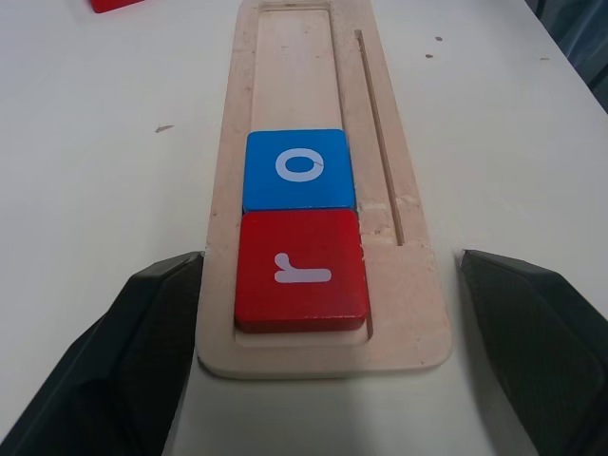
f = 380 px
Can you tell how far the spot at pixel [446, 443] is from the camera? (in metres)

0.080 m

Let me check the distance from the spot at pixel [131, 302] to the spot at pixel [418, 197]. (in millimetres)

76 mm

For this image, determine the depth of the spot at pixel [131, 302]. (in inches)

2.8 in

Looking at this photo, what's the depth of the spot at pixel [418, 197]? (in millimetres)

104 mm

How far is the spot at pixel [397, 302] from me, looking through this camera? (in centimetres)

8.6 cm

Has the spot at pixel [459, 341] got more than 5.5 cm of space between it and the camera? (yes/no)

yes

